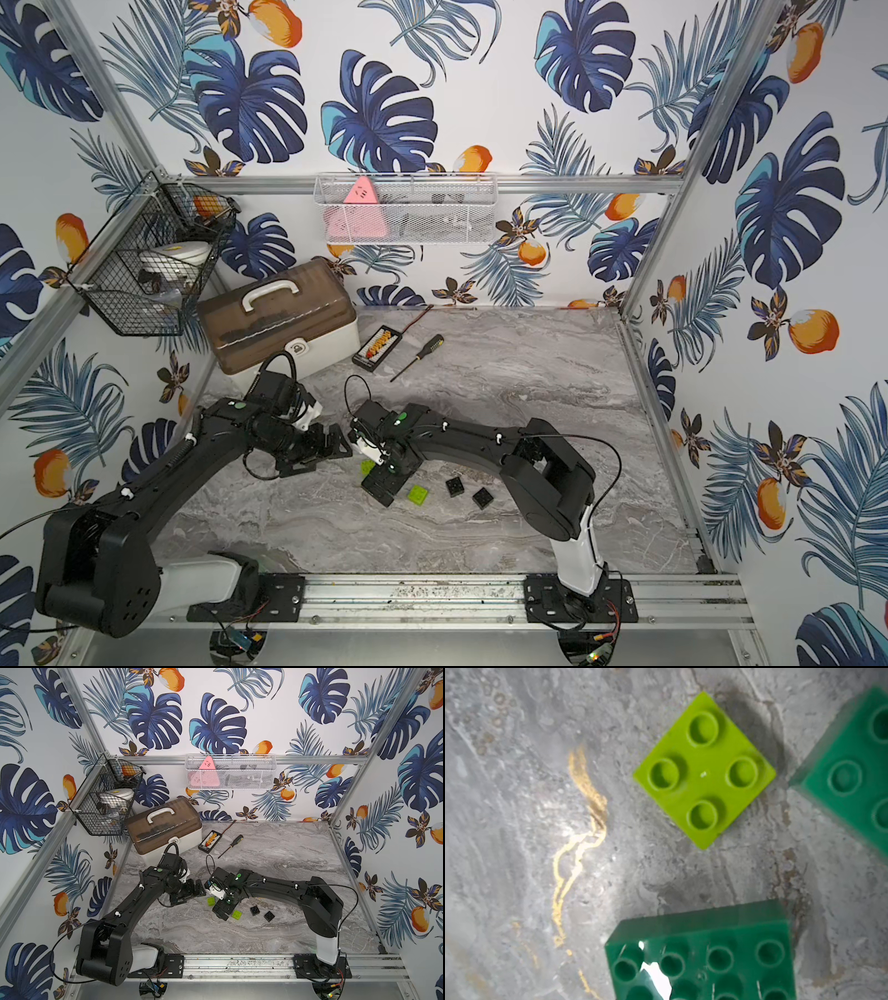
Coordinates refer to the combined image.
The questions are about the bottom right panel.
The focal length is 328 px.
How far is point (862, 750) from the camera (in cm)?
8.9
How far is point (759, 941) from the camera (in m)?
0.10
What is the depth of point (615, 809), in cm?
11.8
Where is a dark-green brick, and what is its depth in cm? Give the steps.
Position in the image: (702, 964)
Opposite edges: (610, 973), (793, 954)
Span in the image = √((793 - 610)² + (973 - 954)²) = 184 px
Real span ≈ 5.9 cm
Distance = focal length × real span / span in the image = 328 × 5.9 / 184 = 10.5 cm
